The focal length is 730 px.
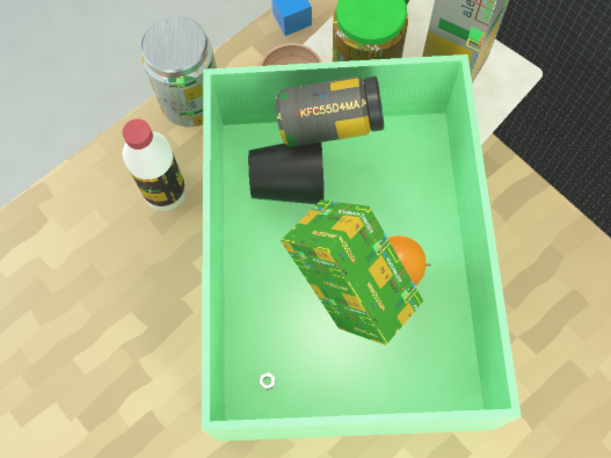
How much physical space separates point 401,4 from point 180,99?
28.4cm

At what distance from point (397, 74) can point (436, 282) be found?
245mm

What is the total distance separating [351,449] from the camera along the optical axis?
0.798m

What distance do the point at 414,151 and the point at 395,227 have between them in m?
0.106

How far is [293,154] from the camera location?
838 millimetres

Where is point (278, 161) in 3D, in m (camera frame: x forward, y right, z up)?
(0.838, -0.031, 0.077)

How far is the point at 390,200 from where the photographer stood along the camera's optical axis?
0.900m

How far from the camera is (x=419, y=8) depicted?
3.293ft

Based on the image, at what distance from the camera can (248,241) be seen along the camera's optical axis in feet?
2.899

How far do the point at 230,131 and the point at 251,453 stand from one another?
39.8 cm

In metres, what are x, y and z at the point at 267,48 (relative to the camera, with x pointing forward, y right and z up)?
(0.987, -0.052, 0.244)

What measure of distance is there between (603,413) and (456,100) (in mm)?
387

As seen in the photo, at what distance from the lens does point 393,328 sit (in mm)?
745

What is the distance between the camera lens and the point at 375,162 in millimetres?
918

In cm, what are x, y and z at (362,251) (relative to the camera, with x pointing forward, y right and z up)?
(70.8, 5.5, -2.1)

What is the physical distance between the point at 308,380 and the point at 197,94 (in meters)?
0.361

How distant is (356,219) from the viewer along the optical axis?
0.700 meters

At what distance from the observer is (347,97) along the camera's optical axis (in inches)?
31.18
